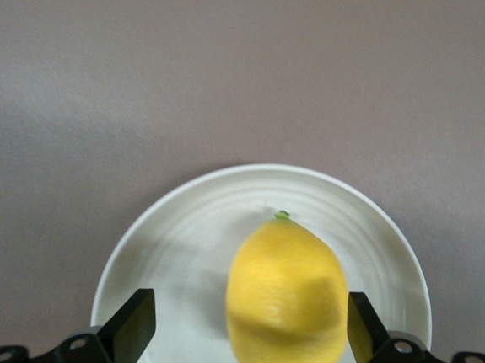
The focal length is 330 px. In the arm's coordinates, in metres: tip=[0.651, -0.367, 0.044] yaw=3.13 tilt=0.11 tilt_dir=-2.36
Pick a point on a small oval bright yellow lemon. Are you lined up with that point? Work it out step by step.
Small oval bright yellow lemon: pixel (288, 291)
Where the gripper would land: (252, 307)
Offset right in the image ≈ 0.017 m
Offset up in the image ≈ 0.012 m
Image right, in the arm's axes = (cos(yaw), sin(yaw)) = (cos(3.13), sin(3.13)) = (-1.000, 0.012)
Image up, in the arm's axes = (-sin(yaw), cos(yaw)) = (-0.012, -1.000)
Move = offset right · image right + offset up · image up = 0.017 · (-1.000, 0.012) + 0.012 · (-0.012, -1.000) = (-0.017, -0.012) m
New position = tip + move = (0.651, -0.367) + (-0.017, -0.012) = (0.634, -0.379) m
Length of the move = √((-0.017)² + (-0.012)²) = 0.021 m
Lined up (within 0.02 m)? 0.021 ≥ 0.02, so no
